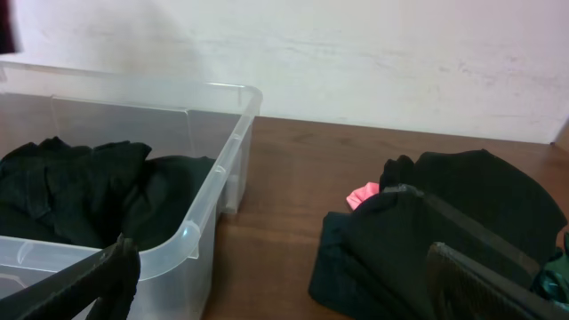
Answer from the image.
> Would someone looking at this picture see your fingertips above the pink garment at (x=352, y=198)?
No.
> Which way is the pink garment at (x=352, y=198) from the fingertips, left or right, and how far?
Just about 8.6 centimeters right.
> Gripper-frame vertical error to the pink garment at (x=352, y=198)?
It's 12.3 centimeters down.
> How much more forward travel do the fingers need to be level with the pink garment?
About 23.5 centimeters.
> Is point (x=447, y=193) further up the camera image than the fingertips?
Yes.
